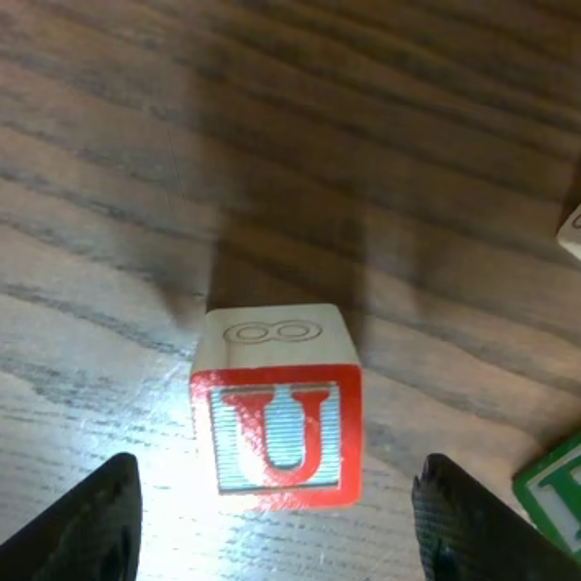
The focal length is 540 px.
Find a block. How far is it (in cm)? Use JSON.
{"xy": [276, 371], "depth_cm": 9.1}
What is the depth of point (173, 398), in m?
0.126
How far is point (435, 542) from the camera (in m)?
0.080
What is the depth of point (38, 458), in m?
0.130
